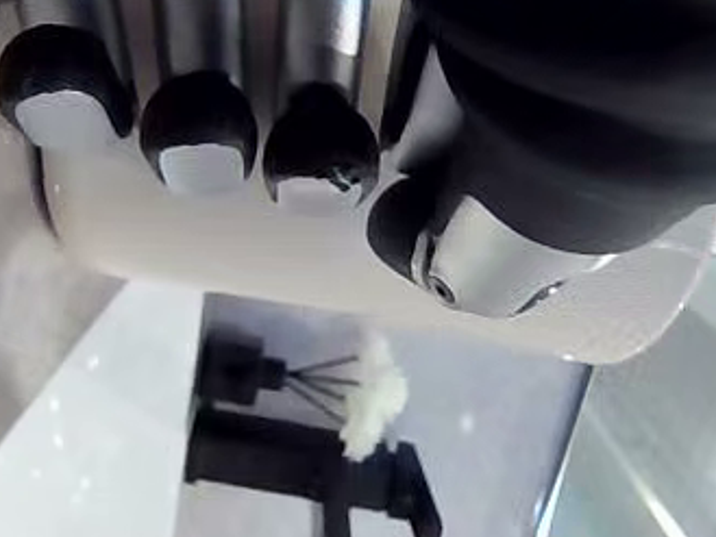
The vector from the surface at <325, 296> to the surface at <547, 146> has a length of 10 cm.
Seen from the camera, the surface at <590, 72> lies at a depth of 5 cm.
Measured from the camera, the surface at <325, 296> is 16 cm away.
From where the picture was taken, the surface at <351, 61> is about 11 cm away.
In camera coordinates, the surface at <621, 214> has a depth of 7 cm.
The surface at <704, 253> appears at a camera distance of 14 cm.
